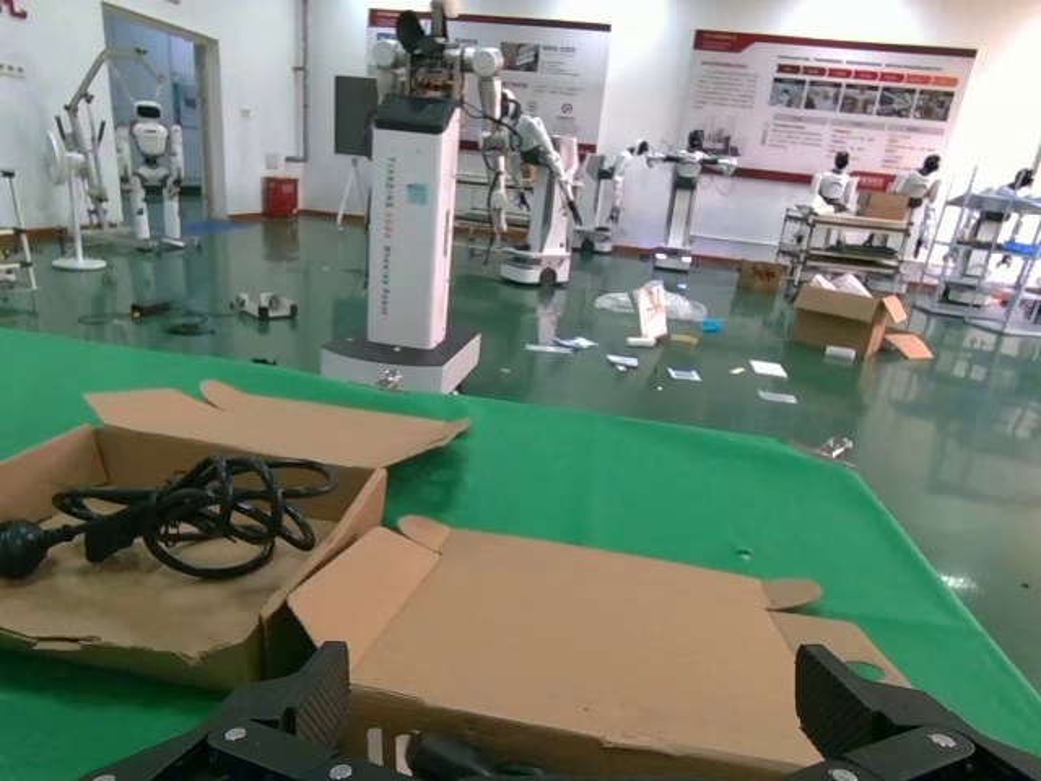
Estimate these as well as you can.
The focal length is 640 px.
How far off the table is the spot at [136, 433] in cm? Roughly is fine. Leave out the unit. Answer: 5
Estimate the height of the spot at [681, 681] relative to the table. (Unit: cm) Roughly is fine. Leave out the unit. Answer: 4
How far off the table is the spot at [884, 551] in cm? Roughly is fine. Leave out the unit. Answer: 0
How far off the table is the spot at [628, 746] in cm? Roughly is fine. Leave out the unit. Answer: 5
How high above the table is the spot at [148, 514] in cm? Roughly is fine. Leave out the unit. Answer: 5
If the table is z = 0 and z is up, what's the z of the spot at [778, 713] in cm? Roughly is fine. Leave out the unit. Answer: 4
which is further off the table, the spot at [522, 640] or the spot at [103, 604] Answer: spot at [522, 640]
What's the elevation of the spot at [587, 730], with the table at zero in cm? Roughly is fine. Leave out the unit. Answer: 5
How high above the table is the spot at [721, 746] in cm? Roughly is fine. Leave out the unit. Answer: 5
